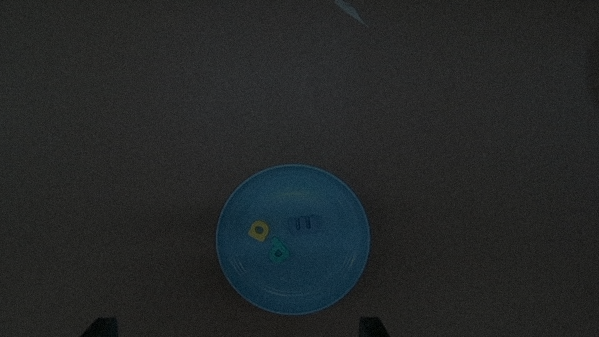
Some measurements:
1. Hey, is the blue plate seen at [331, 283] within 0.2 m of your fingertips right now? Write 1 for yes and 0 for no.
0
